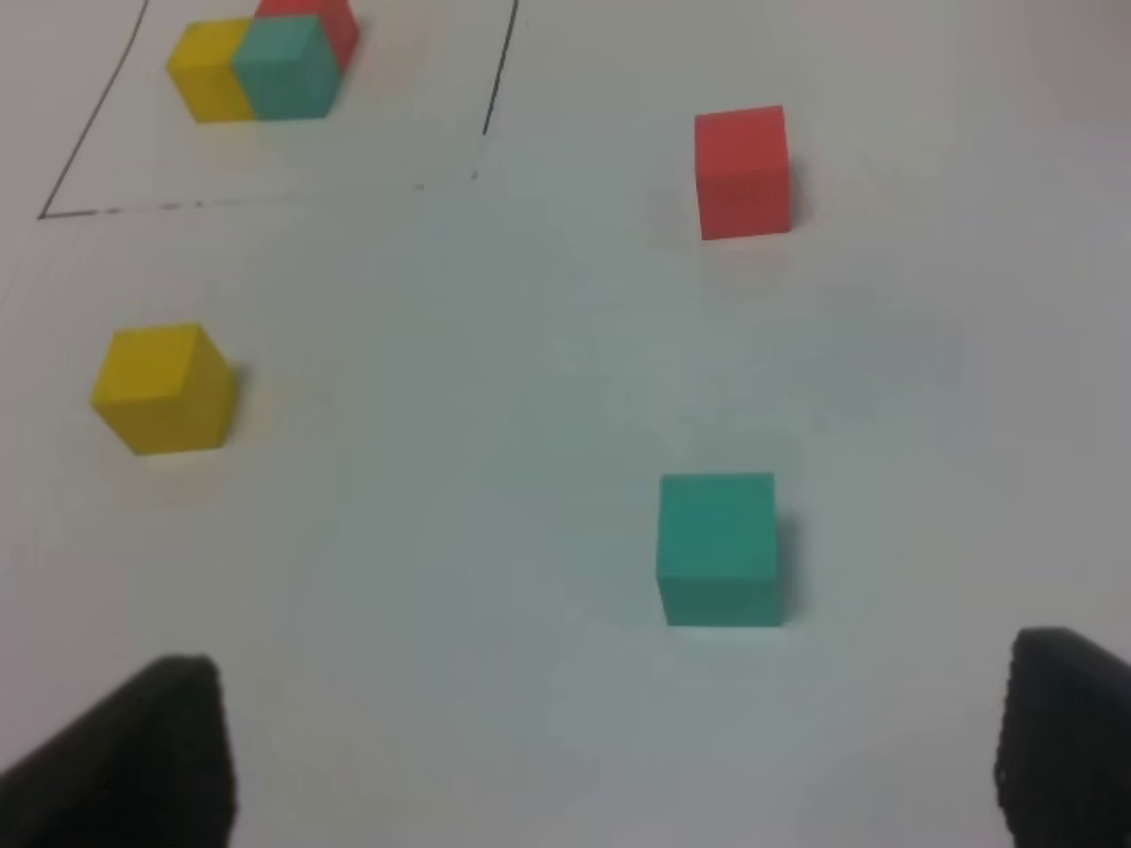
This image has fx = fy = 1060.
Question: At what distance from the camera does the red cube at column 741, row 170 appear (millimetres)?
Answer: Estimated at 465 millimetres.

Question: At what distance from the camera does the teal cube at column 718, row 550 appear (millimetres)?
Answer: Estimated at 363 millimetres.

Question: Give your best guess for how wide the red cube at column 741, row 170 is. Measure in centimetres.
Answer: Close to 4.0 centimetres.

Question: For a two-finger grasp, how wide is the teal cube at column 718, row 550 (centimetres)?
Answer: Probably around 4.0 centimetres.

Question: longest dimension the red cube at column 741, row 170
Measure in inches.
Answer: 2.2 inches or so.

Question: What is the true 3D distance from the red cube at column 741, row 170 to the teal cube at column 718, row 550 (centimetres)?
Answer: They're about 18.7 centimetres apart.

